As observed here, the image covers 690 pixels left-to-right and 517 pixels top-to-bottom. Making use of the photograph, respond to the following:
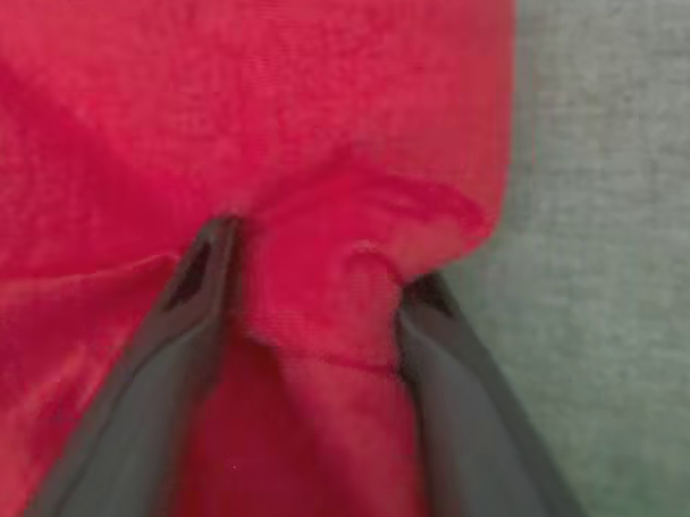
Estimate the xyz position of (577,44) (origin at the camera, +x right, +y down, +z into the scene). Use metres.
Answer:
(0.038, -0.035, 0.090)

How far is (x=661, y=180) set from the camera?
8.6 cm

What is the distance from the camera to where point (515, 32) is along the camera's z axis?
9.3 centimetres

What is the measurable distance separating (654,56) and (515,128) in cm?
2.3

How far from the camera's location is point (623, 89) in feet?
0.288

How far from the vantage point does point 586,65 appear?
3.52 inches

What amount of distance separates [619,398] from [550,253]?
0.077 ft

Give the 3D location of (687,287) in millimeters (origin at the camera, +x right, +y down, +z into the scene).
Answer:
(50, 4, 85)

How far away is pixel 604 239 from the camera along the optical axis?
88 millimetres

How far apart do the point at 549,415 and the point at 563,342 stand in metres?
0.011

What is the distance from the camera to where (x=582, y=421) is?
0.089 metres

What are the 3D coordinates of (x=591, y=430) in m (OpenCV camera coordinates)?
(0.037, 0.026, 0.088)

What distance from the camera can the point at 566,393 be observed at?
0.089m

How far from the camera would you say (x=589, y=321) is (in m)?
0.089

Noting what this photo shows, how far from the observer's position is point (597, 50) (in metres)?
0.089
